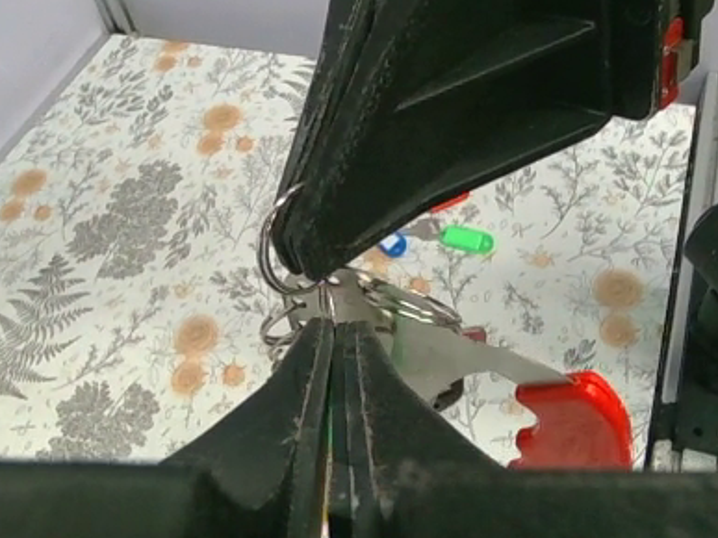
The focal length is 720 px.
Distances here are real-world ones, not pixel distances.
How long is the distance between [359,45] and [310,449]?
85 mm

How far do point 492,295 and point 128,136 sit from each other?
0.450 metres

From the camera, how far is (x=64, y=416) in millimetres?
596

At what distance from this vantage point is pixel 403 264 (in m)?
0.643

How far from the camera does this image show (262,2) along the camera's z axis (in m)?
0.869

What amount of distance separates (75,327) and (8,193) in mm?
218

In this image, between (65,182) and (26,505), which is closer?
(26,505)

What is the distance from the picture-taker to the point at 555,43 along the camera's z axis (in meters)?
0.148

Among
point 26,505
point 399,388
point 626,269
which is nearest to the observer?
point 26,505

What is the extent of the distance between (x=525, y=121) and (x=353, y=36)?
1.90 inches

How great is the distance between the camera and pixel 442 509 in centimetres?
3.3

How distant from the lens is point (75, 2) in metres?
0.899

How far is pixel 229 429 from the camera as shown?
3.47 inches

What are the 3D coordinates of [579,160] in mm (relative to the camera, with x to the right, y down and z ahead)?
(211, -104, 688)

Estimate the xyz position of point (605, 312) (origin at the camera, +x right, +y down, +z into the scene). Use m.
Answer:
(0.199, 0.035, 0.586)

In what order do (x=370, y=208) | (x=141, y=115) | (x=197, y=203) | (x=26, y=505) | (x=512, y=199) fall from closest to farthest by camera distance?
(x=26, y=505) < (x=370, y=208) < (x=512, y=199) < (x=197, y=203) < (x=141, y=115)

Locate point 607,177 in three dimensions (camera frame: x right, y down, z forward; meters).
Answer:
(0.231, -0.086, 0.671)

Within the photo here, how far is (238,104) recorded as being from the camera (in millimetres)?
806

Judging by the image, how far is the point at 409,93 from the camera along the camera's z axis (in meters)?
0.140

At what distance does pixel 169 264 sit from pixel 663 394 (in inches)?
17.27

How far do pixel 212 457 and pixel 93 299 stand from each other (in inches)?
24.84

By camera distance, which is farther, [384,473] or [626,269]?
[626,269]

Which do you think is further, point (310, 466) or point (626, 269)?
point (626, 269)
